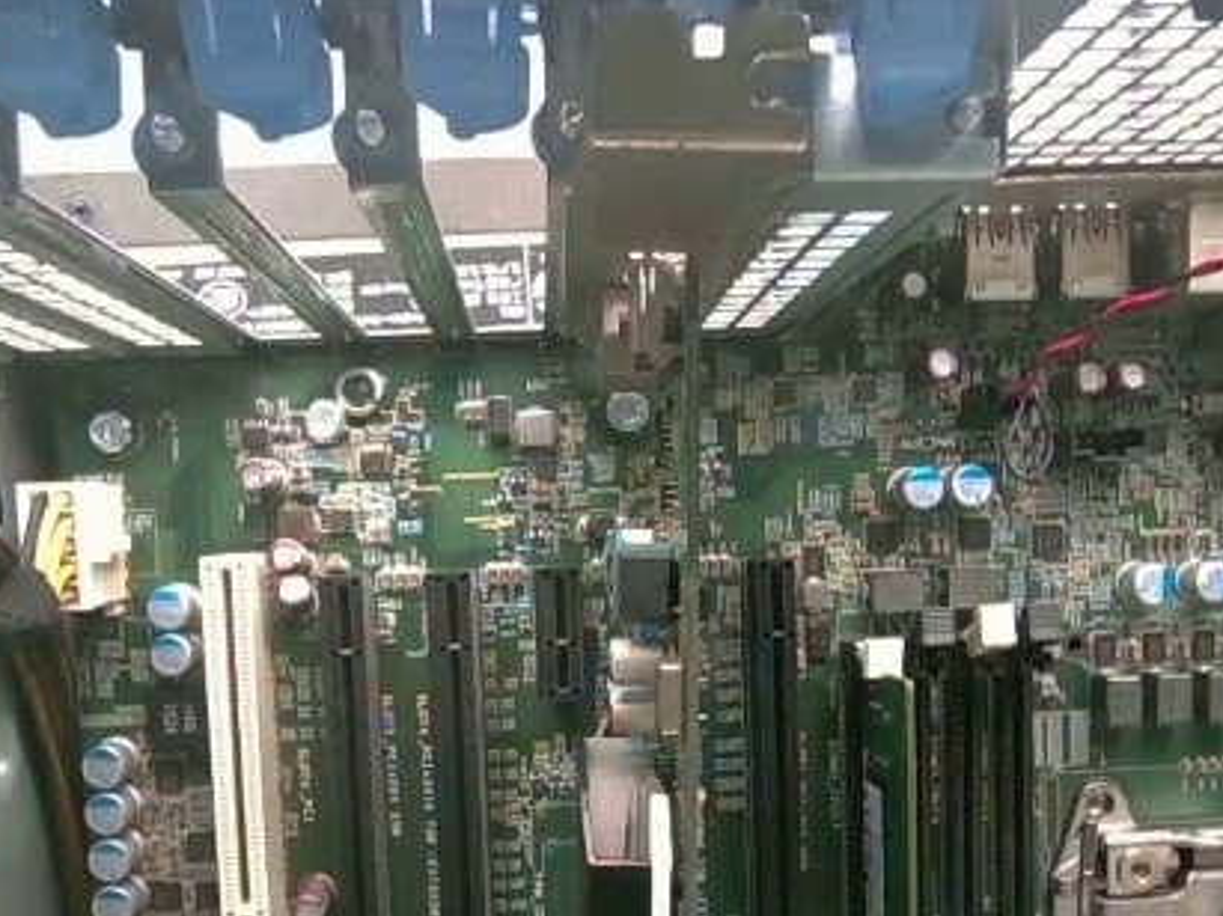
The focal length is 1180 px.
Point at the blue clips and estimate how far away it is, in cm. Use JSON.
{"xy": [257, 22], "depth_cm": 10.4}
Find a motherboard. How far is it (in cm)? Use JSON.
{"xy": [1063, 468], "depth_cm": 23.2}
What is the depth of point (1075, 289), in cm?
21.6
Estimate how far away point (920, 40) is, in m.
0.108
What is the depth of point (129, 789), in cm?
22.7
